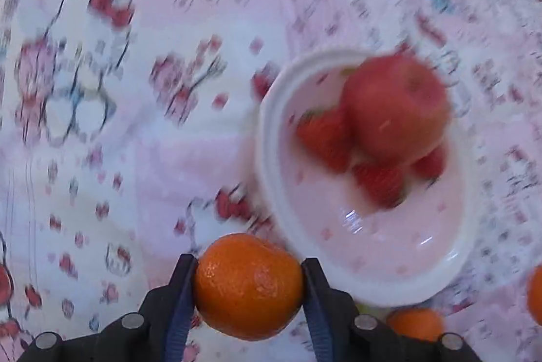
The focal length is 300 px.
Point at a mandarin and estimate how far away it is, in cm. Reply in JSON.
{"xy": [248, 287], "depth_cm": 10.2}
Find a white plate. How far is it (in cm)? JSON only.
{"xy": [363, 266], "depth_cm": 18.7}
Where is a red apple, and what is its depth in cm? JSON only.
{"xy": [394, 108], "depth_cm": 16.4}
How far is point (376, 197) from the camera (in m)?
0.192
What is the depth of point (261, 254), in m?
0.110
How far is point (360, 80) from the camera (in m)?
0.181
